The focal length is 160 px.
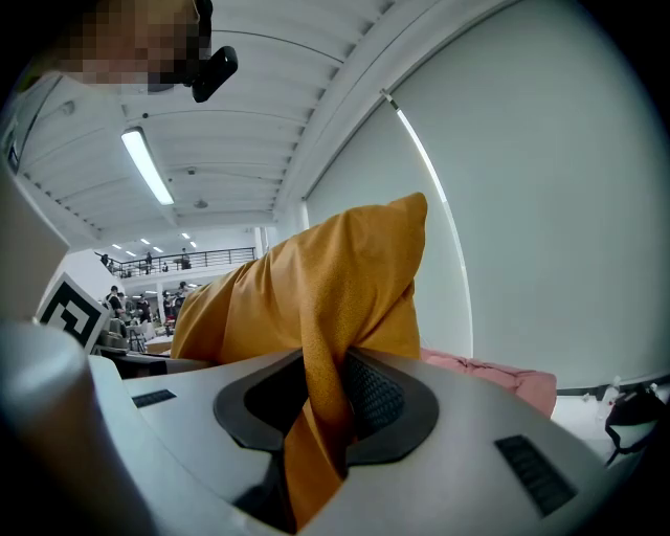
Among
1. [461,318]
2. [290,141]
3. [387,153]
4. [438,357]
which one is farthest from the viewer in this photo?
[290,141]

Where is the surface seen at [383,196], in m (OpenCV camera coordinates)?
(0.361, -0.553, 1.101)

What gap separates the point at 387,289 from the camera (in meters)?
0.100

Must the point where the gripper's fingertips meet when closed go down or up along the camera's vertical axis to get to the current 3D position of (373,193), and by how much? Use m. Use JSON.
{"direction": "up", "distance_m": 0.665}

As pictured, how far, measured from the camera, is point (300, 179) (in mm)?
1795

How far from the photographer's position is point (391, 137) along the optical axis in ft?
3.050

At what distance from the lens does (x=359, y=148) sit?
118.8 cm

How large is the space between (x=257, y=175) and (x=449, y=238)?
2210 mm

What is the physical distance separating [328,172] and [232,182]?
50.72 inches

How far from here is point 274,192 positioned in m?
2.235

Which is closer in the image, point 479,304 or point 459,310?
point 479,304

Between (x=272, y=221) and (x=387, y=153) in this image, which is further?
(x=272, y=221)

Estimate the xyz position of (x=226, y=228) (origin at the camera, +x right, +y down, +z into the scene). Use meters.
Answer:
(-1.875, -0.706, 2.367)

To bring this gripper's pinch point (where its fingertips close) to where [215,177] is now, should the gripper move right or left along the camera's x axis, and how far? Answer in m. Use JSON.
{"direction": "left", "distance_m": 1.482}

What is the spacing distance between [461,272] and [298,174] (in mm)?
1902

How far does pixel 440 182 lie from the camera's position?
73.2 centimetres

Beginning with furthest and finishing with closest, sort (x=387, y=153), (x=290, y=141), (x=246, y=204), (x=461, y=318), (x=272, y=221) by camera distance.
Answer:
(x=272, y=221) → (x=246, y=204) → (x=290, y=141) → (x=387, y=153) → (x=461, y=318)

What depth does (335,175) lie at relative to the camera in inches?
59.49

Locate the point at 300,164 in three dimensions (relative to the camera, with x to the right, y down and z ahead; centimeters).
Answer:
(-39.5, -119.5, 159.1)

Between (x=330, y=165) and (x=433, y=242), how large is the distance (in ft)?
4.446

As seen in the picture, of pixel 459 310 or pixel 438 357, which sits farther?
pixel 459 310

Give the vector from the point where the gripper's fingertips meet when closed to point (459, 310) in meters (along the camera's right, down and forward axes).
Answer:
(0.743, 0.190, 0.684)

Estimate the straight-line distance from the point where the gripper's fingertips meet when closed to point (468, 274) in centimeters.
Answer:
89.7

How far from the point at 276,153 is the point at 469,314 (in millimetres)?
2252

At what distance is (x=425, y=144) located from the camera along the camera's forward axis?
738 millimetres

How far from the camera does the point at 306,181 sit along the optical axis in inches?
71.83

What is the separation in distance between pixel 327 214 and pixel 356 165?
62.3 centimetres
